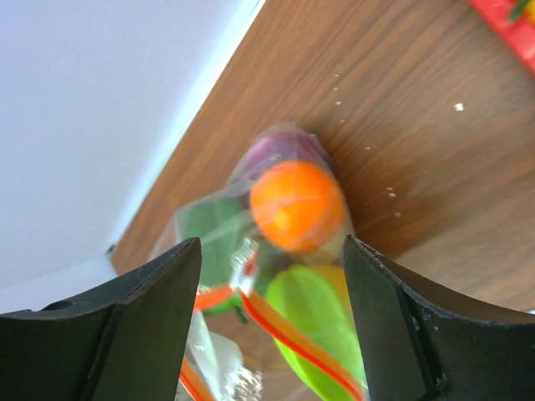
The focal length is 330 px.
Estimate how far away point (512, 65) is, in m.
0.239
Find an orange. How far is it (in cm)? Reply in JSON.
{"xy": [298, 209], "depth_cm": 24.9}
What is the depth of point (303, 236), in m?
0.246
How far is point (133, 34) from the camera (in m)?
0.337
